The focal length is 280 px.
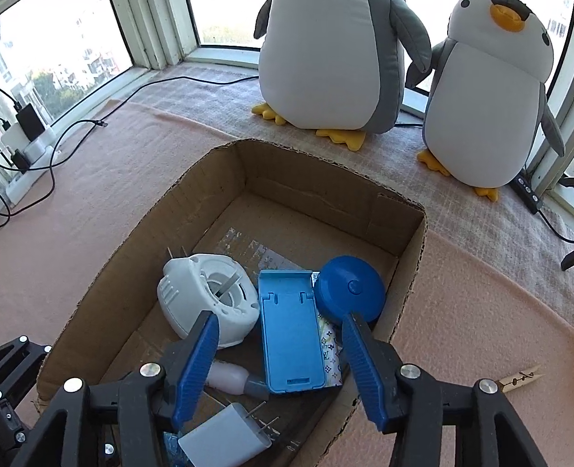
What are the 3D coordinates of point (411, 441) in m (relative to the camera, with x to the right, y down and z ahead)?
(0.029, 0.046, 0.045)

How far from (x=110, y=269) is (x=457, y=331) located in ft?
0.853

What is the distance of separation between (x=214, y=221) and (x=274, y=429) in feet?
0.578

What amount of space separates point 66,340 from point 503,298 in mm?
348

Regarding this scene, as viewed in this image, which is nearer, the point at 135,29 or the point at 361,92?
the point at 361,92

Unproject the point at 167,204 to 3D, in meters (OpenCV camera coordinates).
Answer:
(-0.087, -0.022, 0.190)

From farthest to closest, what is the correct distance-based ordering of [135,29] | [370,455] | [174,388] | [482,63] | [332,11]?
[135,29]
[332,11]
[482,63]
[370,455]
[174,388]

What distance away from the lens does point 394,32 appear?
0.204 metres

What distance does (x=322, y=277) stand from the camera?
17.8cm

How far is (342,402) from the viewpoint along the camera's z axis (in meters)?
0.128

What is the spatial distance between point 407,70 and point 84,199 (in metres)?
0.412

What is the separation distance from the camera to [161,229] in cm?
19.1

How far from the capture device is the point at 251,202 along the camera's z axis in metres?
0.249

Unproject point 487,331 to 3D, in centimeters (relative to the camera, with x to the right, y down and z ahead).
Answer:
(16.6, 7.8, 17.3)

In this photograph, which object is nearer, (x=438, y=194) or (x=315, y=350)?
(x=315, y=350)

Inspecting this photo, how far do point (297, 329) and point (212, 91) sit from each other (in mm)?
393

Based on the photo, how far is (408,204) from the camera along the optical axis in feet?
0.546

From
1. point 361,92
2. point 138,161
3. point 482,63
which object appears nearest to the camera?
point 482,63

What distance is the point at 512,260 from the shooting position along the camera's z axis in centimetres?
20.6

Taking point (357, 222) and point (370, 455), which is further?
point (357, 222)

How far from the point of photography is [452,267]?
20.6 centimetres

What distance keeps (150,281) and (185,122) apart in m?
0.249

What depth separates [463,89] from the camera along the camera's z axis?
0.620 feet
